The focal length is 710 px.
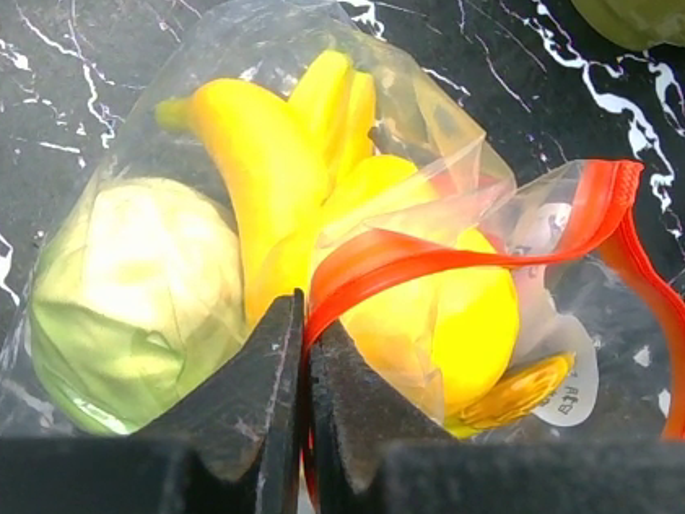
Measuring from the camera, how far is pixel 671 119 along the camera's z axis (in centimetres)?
43.8

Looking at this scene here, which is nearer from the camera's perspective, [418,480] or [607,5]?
[418,480]

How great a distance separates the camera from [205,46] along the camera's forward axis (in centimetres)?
33.6

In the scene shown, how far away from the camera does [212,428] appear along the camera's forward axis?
8.2 centimetres

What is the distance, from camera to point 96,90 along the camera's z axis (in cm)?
32.5

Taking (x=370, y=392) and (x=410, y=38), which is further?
(x=410, y=38)

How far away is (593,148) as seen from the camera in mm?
415

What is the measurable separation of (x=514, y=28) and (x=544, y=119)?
57 millimetres

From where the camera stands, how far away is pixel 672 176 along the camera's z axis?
1.412 ft

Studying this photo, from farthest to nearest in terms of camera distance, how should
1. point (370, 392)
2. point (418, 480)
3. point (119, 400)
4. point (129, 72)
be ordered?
point (129, 72) > point (119, 400) > point (370, 392) > point (418, 480)

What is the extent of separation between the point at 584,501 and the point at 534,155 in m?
0.39

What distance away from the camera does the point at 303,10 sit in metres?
0.36

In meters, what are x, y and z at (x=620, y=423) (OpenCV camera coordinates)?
(0.151, 0.091, 0.393)

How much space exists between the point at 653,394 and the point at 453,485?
409 mm

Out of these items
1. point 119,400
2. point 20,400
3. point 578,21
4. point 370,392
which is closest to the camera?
point 370,392

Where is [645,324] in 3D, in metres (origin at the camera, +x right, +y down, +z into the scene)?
(0.171, 0.038, 0.407)

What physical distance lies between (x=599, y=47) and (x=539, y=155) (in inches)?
3.44

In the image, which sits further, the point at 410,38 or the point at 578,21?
the point at 578,21

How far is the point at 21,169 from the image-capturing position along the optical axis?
12.16 inches

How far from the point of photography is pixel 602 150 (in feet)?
1.37

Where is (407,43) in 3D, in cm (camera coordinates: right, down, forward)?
(3.6, -11.8, 38.4)

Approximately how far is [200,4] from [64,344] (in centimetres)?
19.6

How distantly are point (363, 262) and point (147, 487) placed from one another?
0.321 ft
